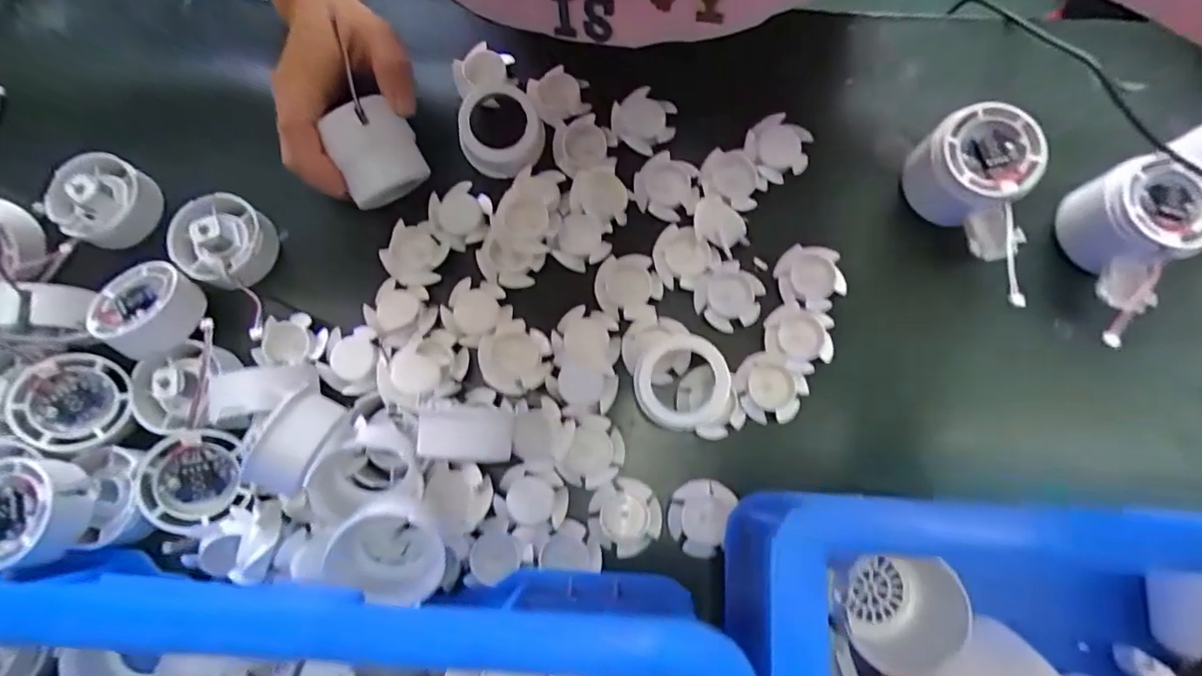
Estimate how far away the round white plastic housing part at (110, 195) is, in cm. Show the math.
Edges: (53, 175), (156, 226)
True size ≈ 7.5 cm
Apparent size = √((156 − 53)² + (226 − 175)²) = 115 px
Focal length ≈ 570 px
Distance = focal length × true size / apparent size = 570 × 7.5 / 115 = 37.2 cm
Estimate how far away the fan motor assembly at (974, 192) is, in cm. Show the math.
Edges: (1011, 104), (1011, 304)
True size ≈ 11.8 cm
Apparent size = 304 − 104 = 200 px
Distance = focal length × true size / apparent size = 570 × 11.8 / 200 = 33.6 cm
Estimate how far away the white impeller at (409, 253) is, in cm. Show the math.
Edges: (378, 253), (448, 253)
True size ≈ 4.4 cm
Apparent size = 448 − 378 = 70 px
Distance = focal length × true size / apparent size = 570 × 4.4 / 70 = 35.8 cm
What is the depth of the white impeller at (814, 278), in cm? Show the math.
Edges: (773, 276), (844, 276)
True size ≈ 4.4 cm
Apparent size = 844 − 773 = 71 px
Distance = focal length × true size / apparent size = 570 × 4.4 / 71 = 35.3 cm
